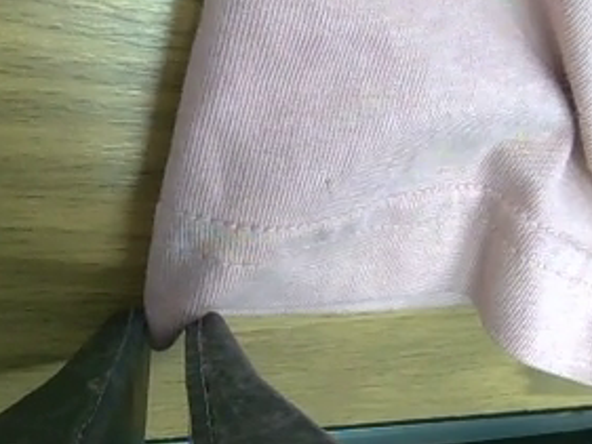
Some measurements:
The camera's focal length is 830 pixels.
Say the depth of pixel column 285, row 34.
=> 4.7 inches
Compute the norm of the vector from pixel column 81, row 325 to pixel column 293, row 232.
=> 1.6 inches
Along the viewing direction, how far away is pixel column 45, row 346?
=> 5.6 inches
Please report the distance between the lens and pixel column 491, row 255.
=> 6.2 inches
